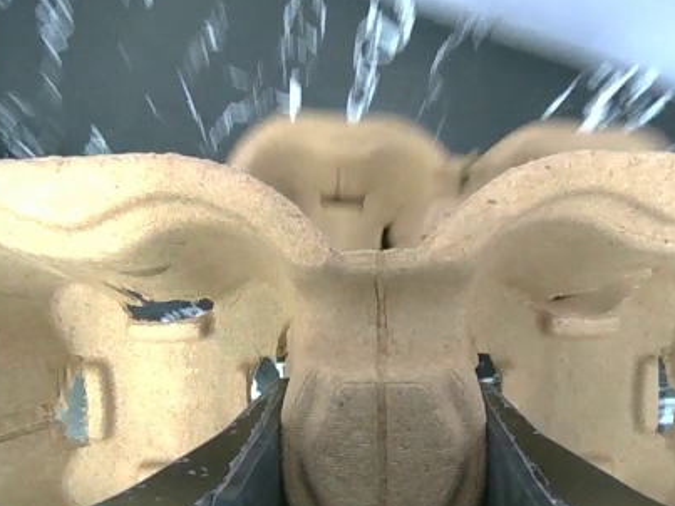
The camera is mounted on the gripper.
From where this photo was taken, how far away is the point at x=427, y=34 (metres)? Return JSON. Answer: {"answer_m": 0.385}
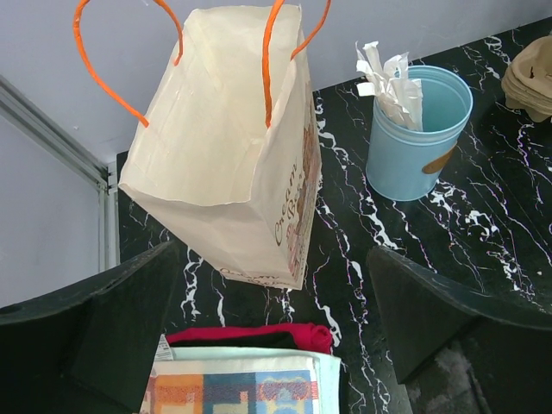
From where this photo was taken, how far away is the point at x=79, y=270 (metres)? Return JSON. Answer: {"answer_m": 0.518}
